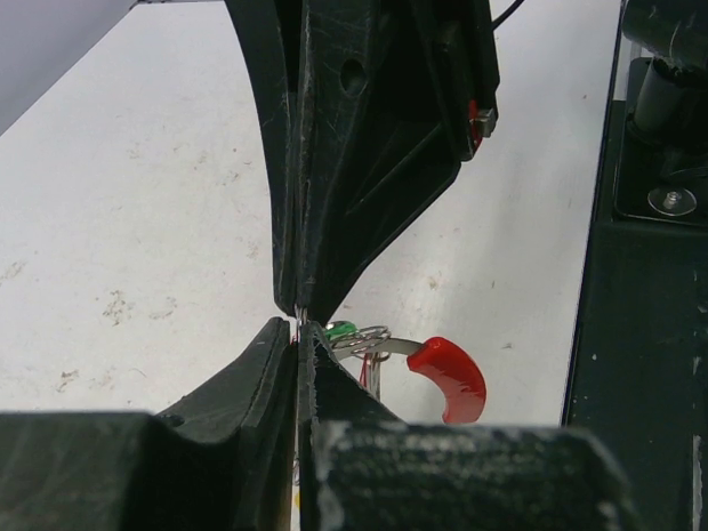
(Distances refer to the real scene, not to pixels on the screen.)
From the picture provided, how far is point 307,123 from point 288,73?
0.055 feet

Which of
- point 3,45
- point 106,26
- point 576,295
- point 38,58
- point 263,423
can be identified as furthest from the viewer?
point 106,26

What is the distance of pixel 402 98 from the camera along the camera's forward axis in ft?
0.52

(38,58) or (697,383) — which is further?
(38,58)

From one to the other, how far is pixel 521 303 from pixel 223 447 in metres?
0.33

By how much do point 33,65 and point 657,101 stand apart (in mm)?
764

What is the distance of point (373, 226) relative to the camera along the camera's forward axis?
0.17m

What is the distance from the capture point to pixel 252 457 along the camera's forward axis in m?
0.07

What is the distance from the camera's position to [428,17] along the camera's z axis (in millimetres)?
141

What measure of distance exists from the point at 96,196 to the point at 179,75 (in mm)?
214

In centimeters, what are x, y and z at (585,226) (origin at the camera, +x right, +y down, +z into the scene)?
(17.2, -2.9, 38.3)

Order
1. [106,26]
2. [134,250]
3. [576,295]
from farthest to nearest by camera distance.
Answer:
1. [106,26]
2. [134,250]
3. [576,295]

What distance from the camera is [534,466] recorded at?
0.03 metres

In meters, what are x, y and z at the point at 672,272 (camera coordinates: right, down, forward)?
(0.213, 0.005, 0.349)

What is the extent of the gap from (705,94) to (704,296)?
143 mm

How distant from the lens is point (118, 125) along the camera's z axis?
577mm

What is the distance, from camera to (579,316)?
341mm

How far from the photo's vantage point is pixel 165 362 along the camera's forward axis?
367 mm

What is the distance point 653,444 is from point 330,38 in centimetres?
28.3

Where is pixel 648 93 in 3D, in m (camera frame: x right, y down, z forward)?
(0.220, -0.130, 0.390)

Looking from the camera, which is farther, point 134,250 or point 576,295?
point 134,250

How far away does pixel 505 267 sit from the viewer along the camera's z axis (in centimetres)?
37.2

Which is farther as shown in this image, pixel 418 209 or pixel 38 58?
pixel 38 58
